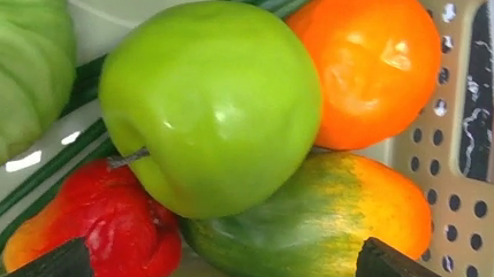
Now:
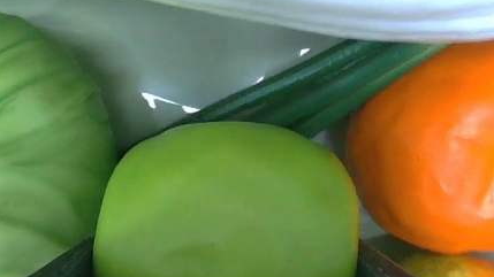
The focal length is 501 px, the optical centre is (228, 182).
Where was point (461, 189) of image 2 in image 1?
[352, 84]
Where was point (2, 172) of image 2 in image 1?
[3, 27]
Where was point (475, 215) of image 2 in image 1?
[362, 106]
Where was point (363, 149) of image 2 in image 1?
hidden
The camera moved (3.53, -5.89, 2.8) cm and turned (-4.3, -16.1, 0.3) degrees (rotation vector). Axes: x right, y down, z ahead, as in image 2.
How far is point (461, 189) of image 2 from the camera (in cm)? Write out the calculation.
Same point in image 1: (352, 84)
Lens distortion: small
Without the rotation = (352, 84) rotated by (4.3, 16.1, -0.3) degrees = (521, 28)
Parallax in y = 28 − 189 = -161 px
Pixels from centre = 28 − 182 = -154 px
Depth = (focal length × move down − pixels from centre × move ahead) ÷ parallax = (501 × (-5.89) − (-154) × 2.8) ÷ (-161) = (-2950.89 − (-431.2)) ÷ (-161) = -2519.69 ÷ (-161) = 15.7 cm
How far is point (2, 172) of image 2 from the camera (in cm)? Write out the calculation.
Same point in image 1: (3, 27)
Lens distortion: small
Without the rotation = (3, 27) rotated by (4.3, 16.1, -0.3) degrees = (153, 0)
Parallax in y = 0 − 172 = -172 px
Pixels from centre = 0 − 182 = -182 px
Depth = (focal length × move down − pixels from centre × move ahead) ÷ parallax = (501 × (-5.89) − (-182) × 2.8) ÷ (-172) = (-2950.89 − (-509.6)) ÷ (-172) = -2441.29 ÷ (-172) = 14.2 cm
